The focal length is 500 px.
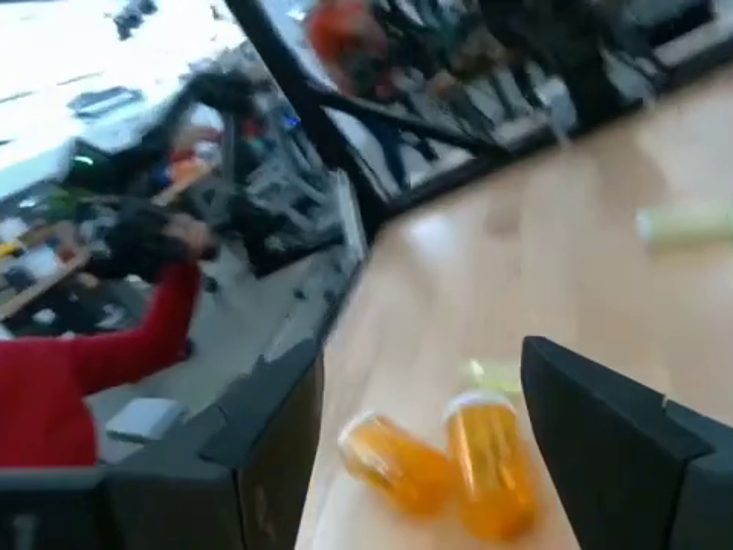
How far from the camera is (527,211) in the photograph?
21.66 inches

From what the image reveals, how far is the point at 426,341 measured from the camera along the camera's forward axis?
0.450m

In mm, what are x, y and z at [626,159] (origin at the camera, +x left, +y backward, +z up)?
(-279, -517, 124)

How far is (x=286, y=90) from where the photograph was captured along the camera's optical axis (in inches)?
28.61

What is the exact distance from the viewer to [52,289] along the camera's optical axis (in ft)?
7.963

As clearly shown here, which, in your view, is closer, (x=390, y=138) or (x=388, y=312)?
(x=388, y=312)

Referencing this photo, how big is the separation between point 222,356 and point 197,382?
0.195m

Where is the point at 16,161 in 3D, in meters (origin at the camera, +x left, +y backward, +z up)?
(2.247, -3.242, 0.731)

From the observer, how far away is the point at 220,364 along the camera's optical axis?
2631 millimetres

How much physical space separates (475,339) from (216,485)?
37.4 centimetres

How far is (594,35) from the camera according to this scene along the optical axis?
0.586m

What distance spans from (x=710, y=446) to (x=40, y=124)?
4.068 meters

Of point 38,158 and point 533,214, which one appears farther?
point 38,158

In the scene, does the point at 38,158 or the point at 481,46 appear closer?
the point at 481,46

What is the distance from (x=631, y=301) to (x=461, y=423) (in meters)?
0.160

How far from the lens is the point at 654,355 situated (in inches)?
11.46

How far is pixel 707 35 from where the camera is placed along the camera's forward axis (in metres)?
0.621

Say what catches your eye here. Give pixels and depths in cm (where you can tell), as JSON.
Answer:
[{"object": "red sleeve", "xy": [66, 382]}, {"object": "orange bottle", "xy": [490, 466], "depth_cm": 25.0}]
